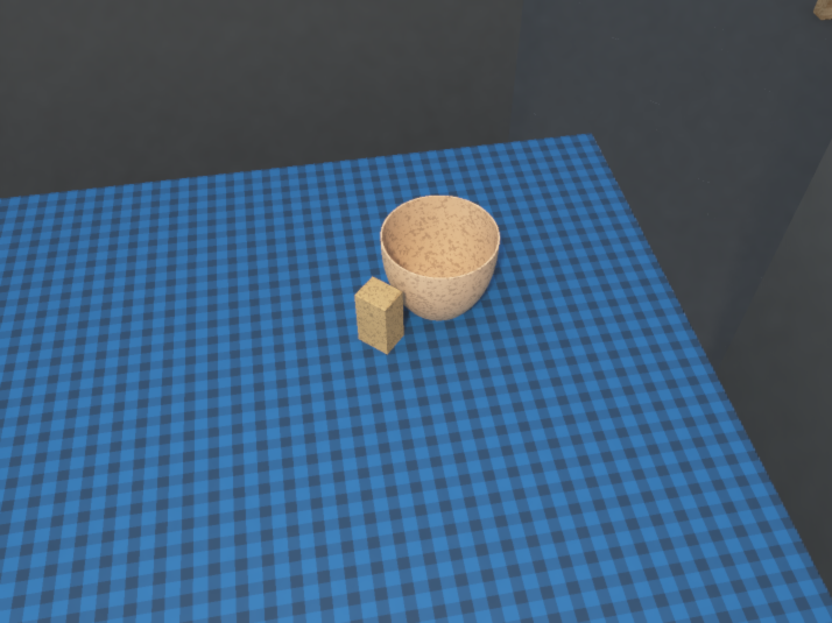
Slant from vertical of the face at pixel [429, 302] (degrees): 9
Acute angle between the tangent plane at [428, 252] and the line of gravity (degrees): 24
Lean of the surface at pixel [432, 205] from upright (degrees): 1
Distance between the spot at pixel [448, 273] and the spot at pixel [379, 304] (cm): 11.3
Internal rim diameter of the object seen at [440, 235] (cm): 9.3
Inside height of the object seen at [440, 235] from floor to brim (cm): 6.7
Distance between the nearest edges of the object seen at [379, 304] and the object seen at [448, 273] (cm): 0.9
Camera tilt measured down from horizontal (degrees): 50
